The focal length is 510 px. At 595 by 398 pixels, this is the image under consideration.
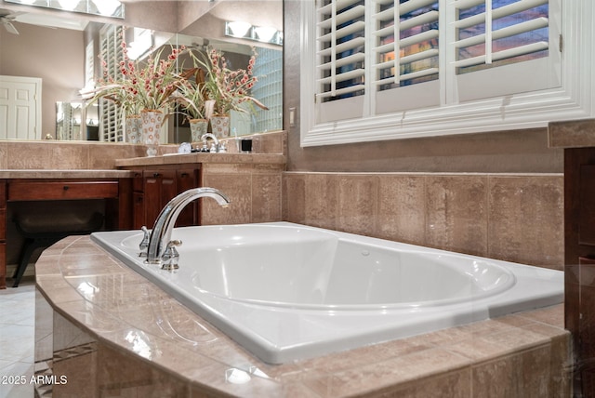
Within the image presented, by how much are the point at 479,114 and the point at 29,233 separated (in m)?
3.36

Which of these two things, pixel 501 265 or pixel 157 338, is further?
pixel 501 265

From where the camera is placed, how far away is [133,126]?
416cm

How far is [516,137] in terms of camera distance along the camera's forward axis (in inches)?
63.7

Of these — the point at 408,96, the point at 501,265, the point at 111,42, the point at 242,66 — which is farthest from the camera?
the point at 111,42

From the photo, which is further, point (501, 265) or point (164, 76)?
point (164, 76)

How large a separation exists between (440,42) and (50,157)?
10.8 feet

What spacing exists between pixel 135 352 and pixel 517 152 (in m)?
1.31

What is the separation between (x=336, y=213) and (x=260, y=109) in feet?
3.60

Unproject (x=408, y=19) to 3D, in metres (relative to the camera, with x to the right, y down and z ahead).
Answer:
(0.43, -0.69, 1.96)

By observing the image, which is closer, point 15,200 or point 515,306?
point 515,306

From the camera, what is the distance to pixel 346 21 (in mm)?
2361

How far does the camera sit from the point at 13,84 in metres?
3.92

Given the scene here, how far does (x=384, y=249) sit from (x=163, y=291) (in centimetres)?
89

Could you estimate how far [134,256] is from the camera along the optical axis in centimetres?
162

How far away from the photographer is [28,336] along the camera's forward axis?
2.46 metres

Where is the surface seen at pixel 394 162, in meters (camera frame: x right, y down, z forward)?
(0.40, -0.15, 2.11)

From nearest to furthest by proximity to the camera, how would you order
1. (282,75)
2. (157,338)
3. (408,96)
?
(157,338) < (408,96) < (282,75)

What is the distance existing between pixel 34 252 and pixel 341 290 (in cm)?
297

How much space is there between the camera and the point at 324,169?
2.56 metres

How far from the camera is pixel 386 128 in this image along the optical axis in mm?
2113

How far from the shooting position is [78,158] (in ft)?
13.5

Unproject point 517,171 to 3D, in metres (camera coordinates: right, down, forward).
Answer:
(0.70, -0.09, 1.62)
